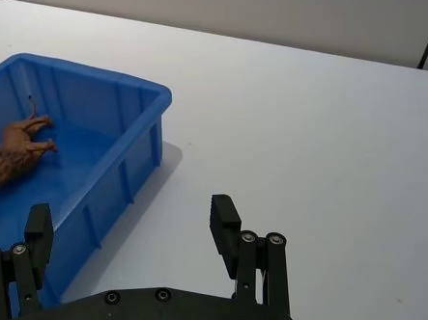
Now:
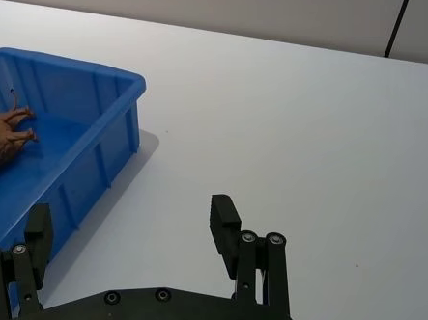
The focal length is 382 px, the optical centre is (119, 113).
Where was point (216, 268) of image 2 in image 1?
hidden
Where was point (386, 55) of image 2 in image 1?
[420, 66]
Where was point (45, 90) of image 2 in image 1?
[65, 98]
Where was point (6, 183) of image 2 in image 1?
[24, 195]
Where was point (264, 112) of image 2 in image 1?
[292, 125]
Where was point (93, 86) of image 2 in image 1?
[115, 96]
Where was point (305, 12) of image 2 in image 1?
[334, 20]
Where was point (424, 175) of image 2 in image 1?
out of view
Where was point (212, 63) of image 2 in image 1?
[235, 71]
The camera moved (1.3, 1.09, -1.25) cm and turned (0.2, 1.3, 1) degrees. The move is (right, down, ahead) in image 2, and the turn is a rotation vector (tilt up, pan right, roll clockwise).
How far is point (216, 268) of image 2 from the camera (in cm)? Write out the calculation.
In image 1: hidden, so can't triangulate
Depth ≈ 25.6 cm
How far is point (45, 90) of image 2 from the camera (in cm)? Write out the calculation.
In image 1: (65, 98)
Lens distortion: small
Corrected for the turn = (65, 98) rotated by (-0.2, -1.3, -1) degrees = (56, 100)
Shift in x = 56 − 45 = 11 px
Pixels from centre = 56 − 119 = -63 px
Depth = (focal length × move right − pixels from centre × move ahead) ÷ shift = (382 × 1.3 − (-63) × (-1.25)) ÷ 11 = (496.6 − 78.75) ÷ 11 = 417.85 ÷ 11 = 38.0 cm
